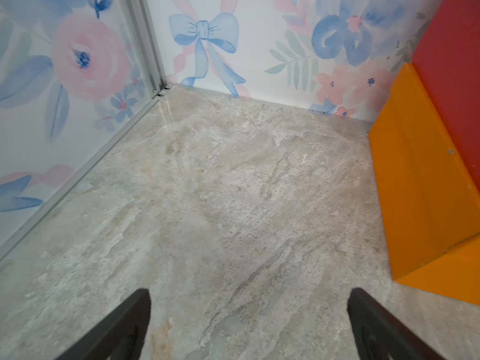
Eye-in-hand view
Question for the scene: gripper goes 4 inches ahead in its facing direction — is the orange box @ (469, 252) still beyond it? Reply YES or NO. Answer: NO
By how much, and which way, is the orange box off to the side of the gripper? Tell me briefly. Answer: Around 6.4 inches to the right.
